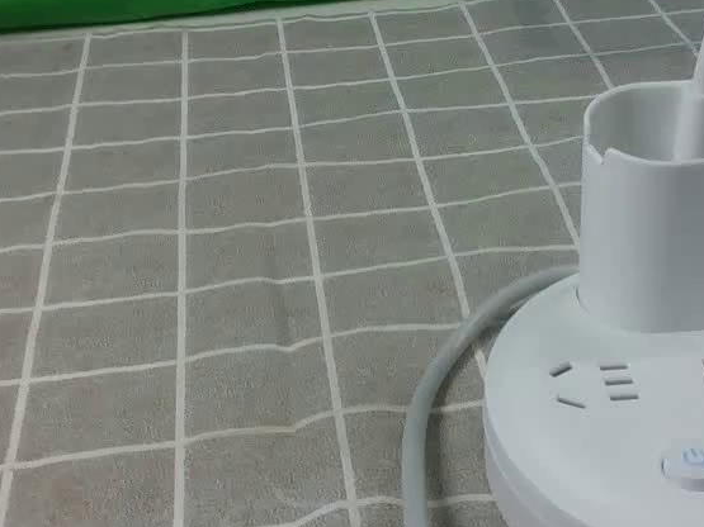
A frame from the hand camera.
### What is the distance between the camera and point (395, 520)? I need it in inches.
11.8 inches

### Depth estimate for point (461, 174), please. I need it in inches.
17.7 inches

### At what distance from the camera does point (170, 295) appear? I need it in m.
0.396 meters

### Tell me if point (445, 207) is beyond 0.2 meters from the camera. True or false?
true

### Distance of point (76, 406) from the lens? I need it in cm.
35.2 centimeters

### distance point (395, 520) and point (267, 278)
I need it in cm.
12.6 centimeters

